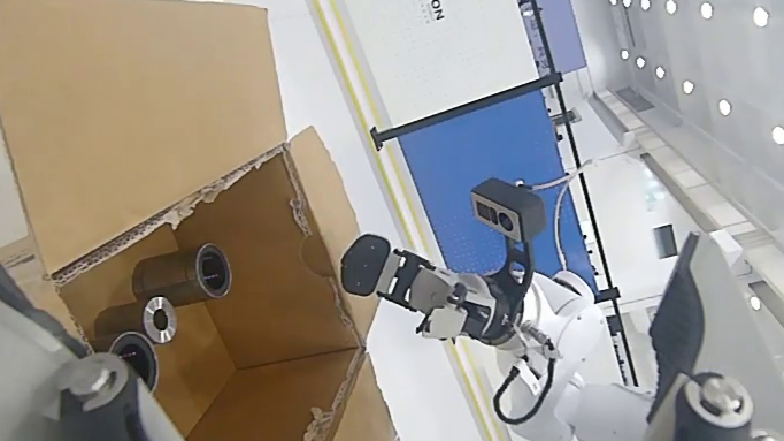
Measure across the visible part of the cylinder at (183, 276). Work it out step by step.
True span ≈ 8.5 cm
Opposite edges: (134, 287), (230, 267)
Apparent span = √((230 - 134)² + (287 - 267)²) = 98 px
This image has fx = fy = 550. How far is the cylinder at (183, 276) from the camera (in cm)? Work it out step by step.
Depth = focal length × true span / apparent span = 550 × 8.5 / 98 = 47.7 cm
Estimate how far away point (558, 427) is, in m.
0.61
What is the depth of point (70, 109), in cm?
25.0
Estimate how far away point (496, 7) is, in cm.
289.5
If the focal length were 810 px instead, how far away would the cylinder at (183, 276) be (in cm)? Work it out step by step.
Depth = focal length × true span / apparent span = 810 × 8.5 / 98 = 70.3 cm
